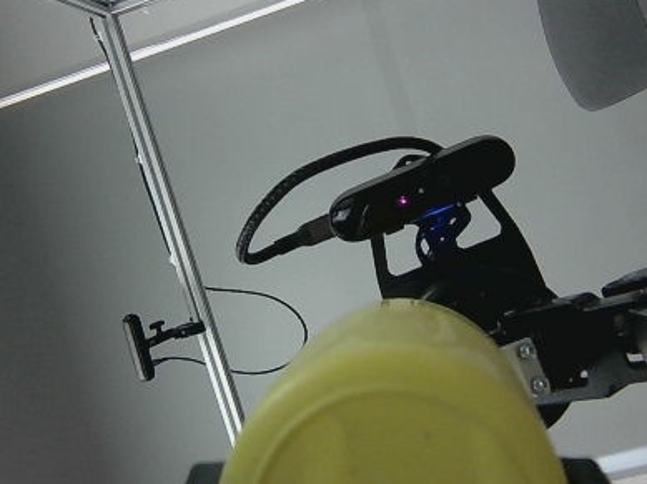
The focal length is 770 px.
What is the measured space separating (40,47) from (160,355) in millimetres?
1578

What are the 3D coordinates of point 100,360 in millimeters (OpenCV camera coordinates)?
(-779, 413, 2736)

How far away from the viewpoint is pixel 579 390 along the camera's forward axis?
10.43 inches

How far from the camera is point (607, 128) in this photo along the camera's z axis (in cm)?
234.5

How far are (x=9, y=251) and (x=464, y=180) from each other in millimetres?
2694

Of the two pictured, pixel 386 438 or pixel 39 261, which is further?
pixel 39 261

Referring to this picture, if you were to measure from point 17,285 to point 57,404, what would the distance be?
0.449m

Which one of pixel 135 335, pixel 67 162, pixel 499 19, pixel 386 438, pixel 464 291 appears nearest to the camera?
pixel 386 438

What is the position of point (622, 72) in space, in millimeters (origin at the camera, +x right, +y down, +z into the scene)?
(764, -433, 1949)

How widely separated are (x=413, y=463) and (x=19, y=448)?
9.857 ft

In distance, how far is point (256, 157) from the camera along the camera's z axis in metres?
2.571

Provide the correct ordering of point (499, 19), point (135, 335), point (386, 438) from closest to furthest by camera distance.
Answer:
point (386, 438), point (135, 335), point (499, 19)

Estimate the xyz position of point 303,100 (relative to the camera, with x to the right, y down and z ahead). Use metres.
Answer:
(-0.065, -0.463, 2.519)

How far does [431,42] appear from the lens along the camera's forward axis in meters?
2.420

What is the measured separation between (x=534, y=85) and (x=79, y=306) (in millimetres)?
1704

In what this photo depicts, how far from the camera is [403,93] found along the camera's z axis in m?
2.456

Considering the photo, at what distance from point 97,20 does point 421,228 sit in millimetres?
1157

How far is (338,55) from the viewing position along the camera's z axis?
97.69 inches

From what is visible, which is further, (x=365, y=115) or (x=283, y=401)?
(x=365, y=115)

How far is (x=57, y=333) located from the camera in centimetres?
275.6

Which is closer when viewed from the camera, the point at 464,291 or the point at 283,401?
the point at 283,401

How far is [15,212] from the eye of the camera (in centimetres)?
273.0

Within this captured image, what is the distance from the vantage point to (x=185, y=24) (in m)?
2.557
